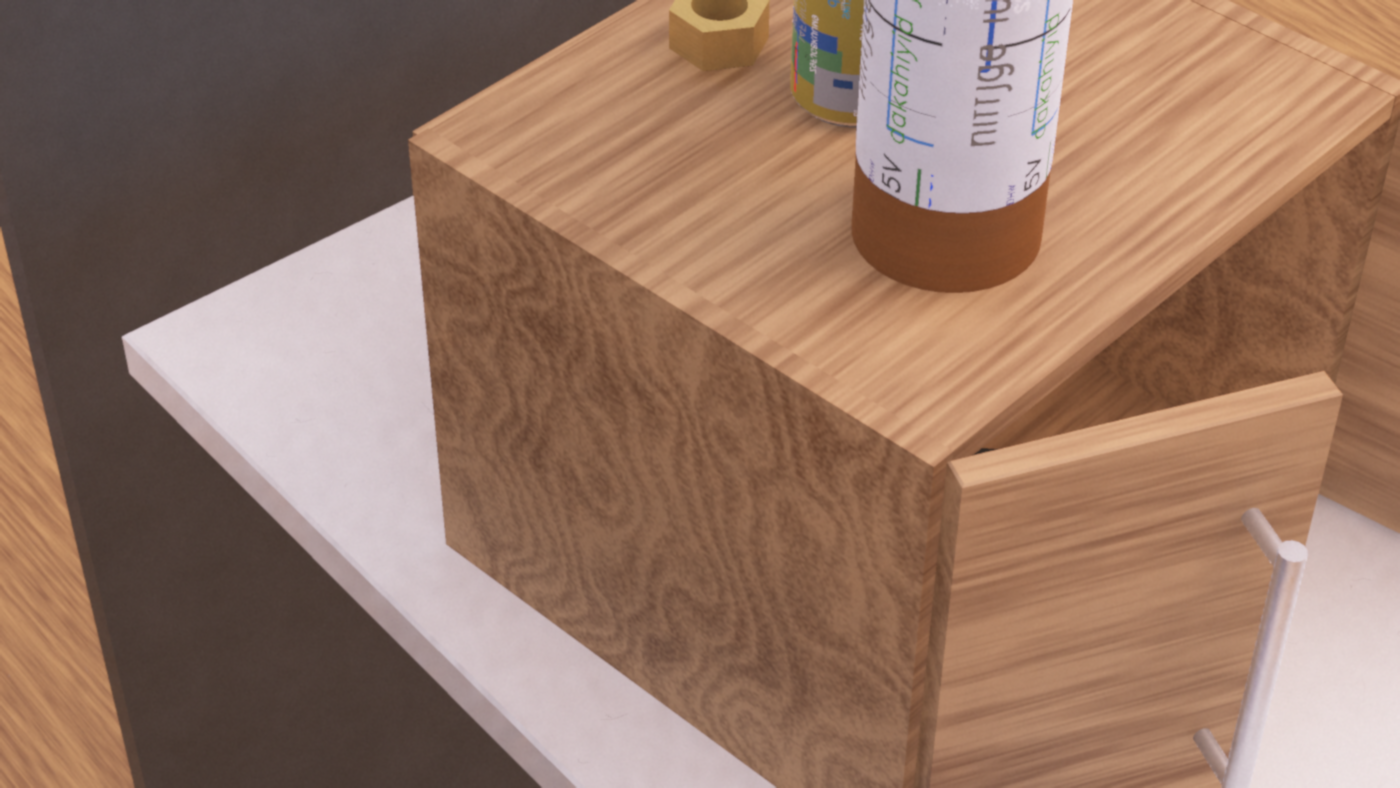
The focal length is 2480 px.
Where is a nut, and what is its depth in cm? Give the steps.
Pixel: (719, 32)
Edges: (669, 35), (768, 35)
Size in the image = 768 - 669 = 99 px
Real size ≈ 4.3 cm
Distance from the camera = focal length * real size / size in the image = 2480 * 4.3 / 99 = 107.7 cm
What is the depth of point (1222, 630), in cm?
99.5
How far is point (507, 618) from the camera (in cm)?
116.0
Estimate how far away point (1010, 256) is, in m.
0.957
